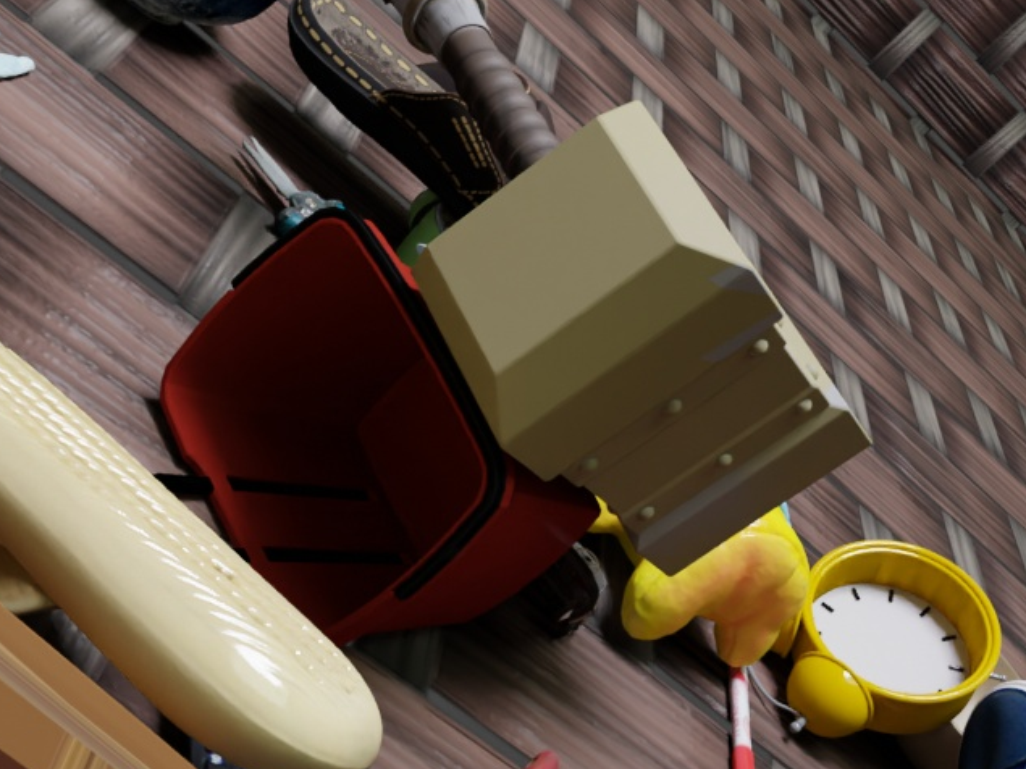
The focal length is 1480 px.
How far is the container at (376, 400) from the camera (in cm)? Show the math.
Edge pixels: (234, 278), (498, 607)
Actual size ≈ 15.7 cm
Apparent size = √((498 - 234)² + (607 - 278)²) = 422 px
Distance = focal length × actual size / apparent size = 1480 × 15.7 / 422 = 55.1 cm
